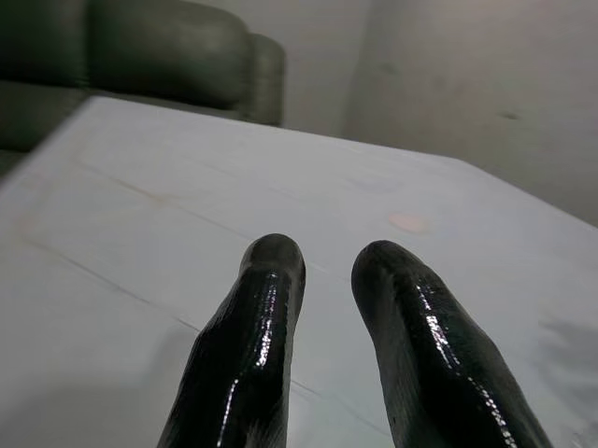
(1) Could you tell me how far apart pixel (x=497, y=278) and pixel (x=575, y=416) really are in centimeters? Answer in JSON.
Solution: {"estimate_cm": 15.0}
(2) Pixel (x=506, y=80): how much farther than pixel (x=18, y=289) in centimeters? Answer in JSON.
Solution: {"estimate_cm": 73.2}
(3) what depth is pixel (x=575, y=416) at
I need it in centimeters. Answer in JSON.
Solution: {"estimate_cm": 20.8}
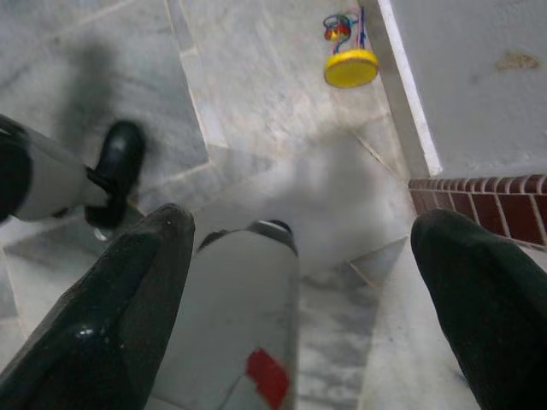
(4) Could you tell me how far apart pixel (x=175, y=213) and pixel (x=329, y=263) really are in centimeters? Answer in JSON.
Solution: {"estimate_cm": 55.6}
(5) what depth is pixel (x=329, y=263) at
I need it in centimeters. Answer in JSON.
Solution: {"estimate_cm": 62.4}
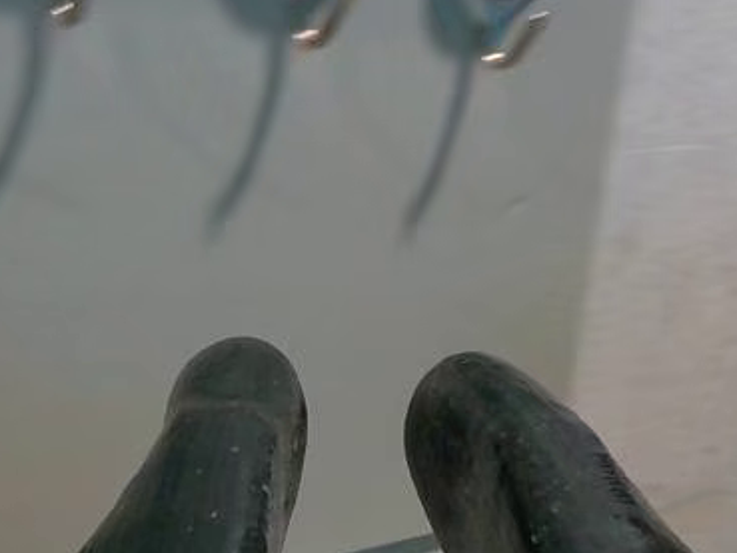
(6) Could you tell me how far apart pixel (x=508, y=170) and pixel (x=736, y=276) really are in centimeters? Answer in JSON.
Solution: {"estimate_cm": 13.2}
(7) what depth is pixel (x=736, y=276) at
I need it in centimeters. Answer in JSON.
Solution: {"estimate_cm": 32.2}
